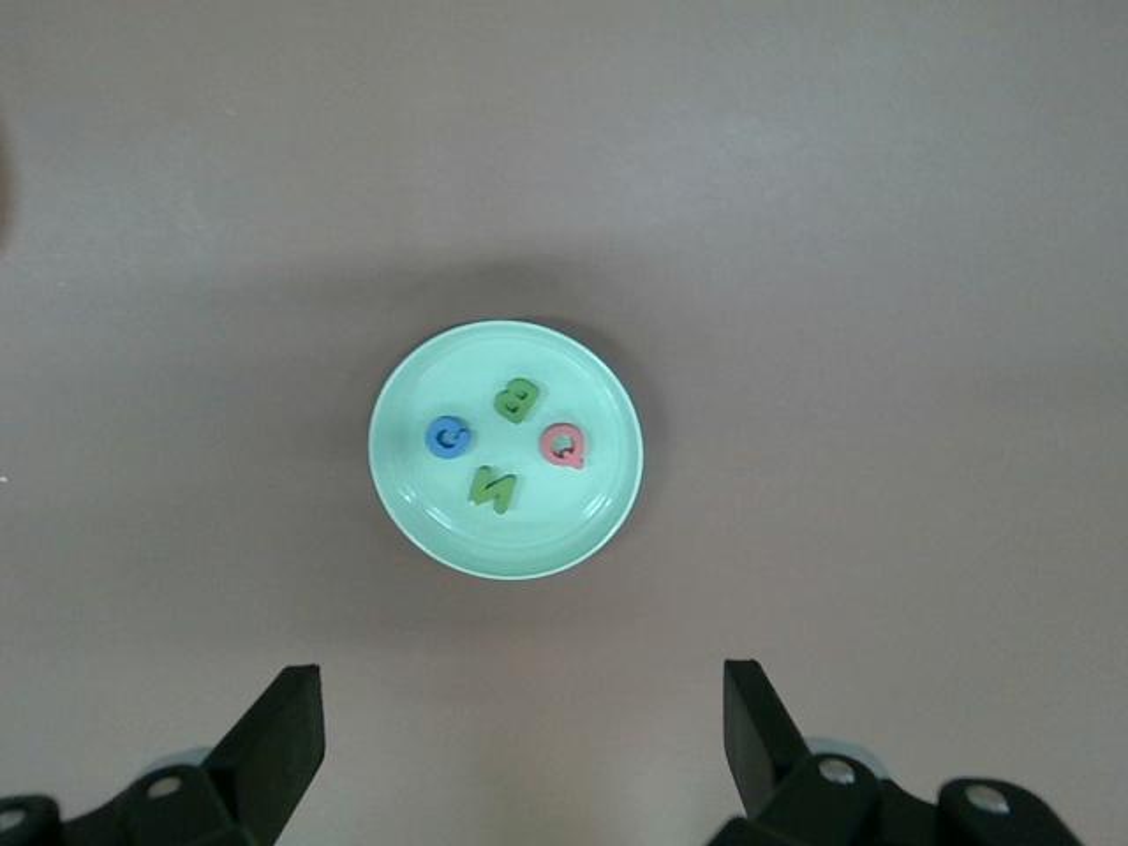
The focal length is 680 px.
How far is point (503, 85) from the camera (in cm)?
44.5
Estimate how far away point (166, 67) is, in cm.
45.2
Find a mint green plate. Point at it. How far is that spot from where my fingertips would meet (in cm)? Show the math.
Where the fingertips would meet: pixel (523, 674), depth ≈ 16.4 cm
Mint green plate: pixel (566, 512), depth ≈ 52.5 cm
Forward = object depth − fingertip depth = 52.5 − 16.4 = 36.1 cm
Right of the fingertips ≈ 1.0 cm
Down from the fingertips ≈ 0.6 cm
Straight-line distance = √(forward² + right² + down²) = √(36.1² + 1.0² + 0.6²) = 36.1 cm
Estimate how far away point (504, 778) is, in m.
0.609
